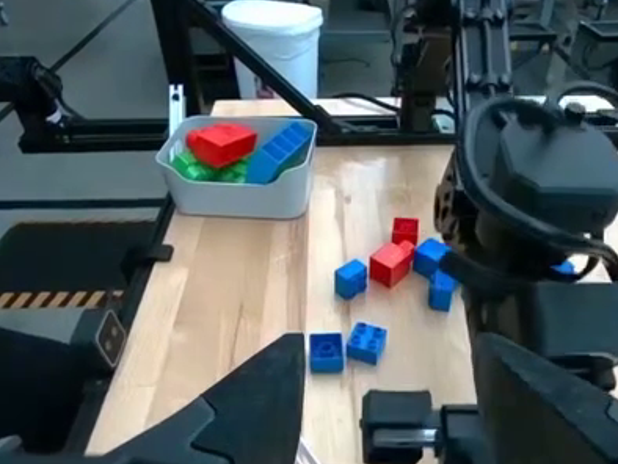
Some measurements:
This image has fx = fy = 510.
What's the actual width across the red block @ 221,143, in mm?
roughly 86 mm
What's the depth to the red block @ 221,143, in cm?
roughly 65.3 cm
